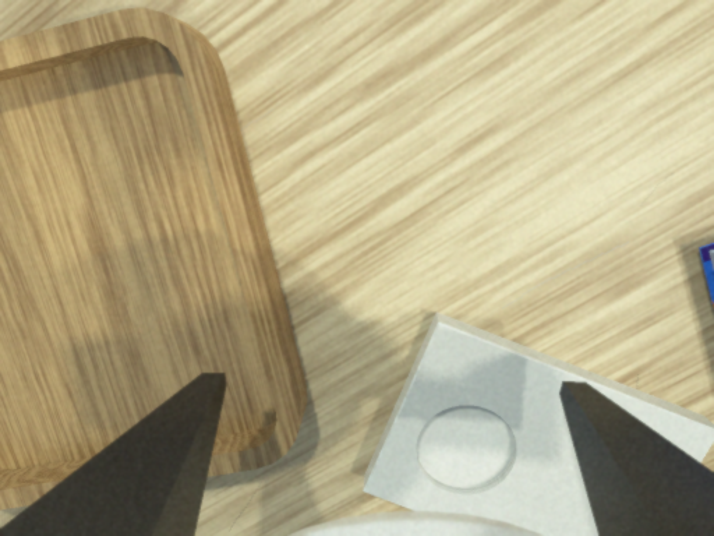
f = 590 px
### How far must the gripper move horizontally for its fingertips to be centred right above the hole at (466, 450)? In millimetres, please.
38

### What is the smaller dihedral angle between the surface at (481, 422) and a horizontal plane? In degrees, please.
0

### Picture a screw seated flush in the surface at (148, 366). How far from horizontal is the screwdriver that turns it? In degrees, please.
90

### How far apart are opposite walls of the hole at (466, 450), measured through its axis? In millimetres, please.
30

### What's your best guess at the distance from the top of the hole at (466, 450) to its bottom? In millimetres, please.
4

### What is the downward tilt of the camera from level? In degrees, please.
75

